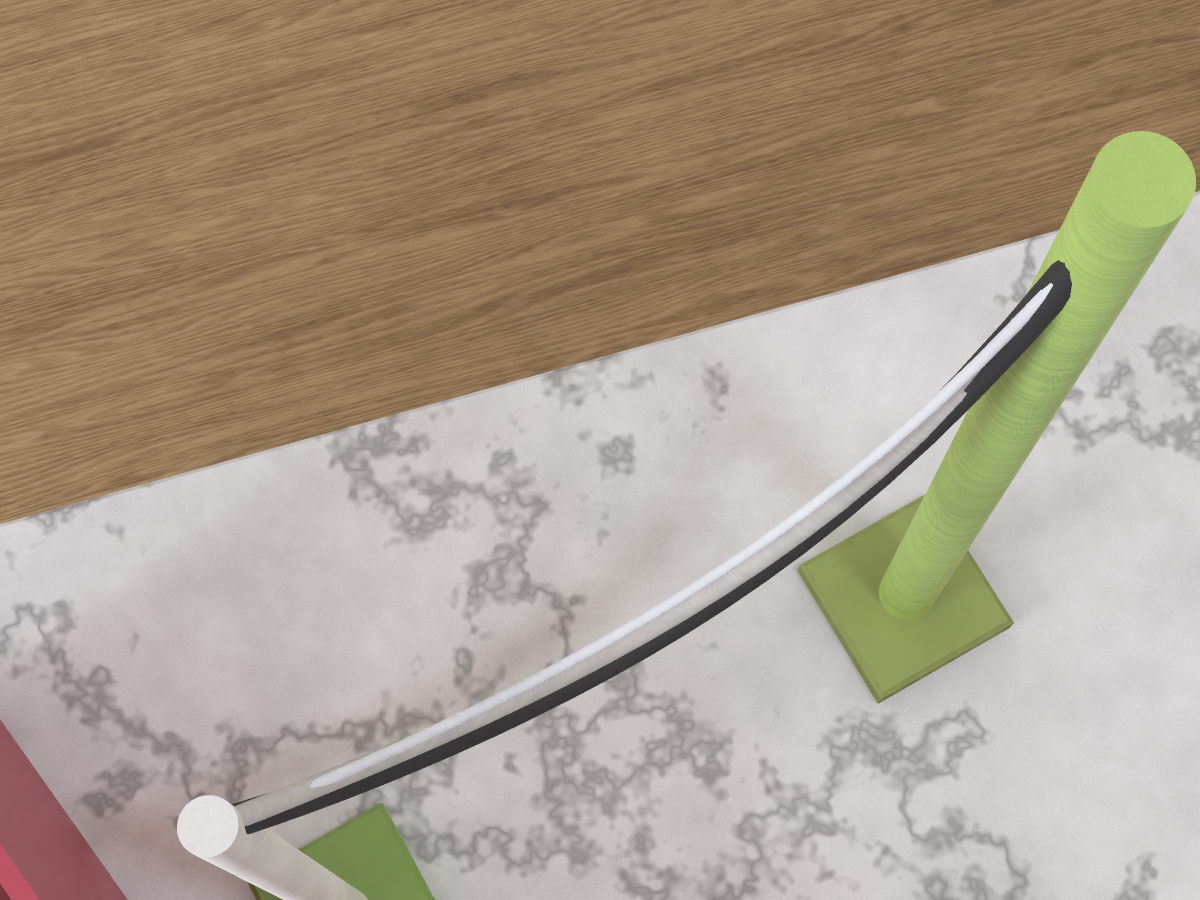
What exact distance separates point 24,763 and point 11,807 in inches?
3.86

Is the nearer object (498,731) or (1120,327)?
(498,731)

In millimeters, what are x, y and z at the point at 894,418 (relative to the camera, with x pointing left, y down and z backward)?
(-121, -13, -918)

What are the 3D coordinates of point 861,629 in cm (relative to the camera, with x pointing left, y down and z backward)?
(-10.3, 7.1, -87.9)

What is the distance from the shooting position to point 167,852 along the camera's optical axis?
874 millimetres

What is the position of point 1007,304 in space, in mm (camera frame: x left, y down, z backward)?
(-170, -61, -930)

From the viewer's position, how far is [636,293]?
70.24 inches

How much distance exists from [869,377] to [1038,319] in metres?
0.39

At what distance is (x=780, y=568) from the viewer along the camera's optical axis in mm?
648

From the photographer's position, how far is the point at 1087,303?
52.0 centimetres

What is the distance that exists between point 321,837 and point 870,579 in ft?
0.78

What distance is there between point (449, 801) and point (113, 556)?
0.558ft

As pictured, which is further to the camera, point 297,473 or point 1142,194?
point 297,473

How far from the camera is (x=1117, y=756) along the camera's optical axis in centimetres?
87.9

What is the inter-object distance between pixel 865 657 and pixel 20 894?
1.115 ft

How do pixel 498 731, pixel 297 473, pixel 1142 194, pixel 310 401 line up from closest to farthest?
1. pixel 1142 194
2. pixel 498 731
3. pixel 297 473
4. pixel 310 401

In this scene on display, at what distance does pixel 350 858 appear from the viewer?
85.7 centimetres

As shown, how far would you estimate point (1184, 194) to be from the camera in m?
0.47

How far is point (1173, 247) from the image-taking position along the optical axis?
93.6cm

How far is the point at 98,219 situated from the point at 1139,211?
1.44 m

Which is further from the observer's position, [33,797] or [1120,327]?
[1120,327]

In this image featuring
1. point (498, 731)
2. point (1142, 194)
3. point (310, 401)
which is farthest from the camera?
point (310, 401)

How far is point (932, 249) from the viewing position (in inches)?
70.51
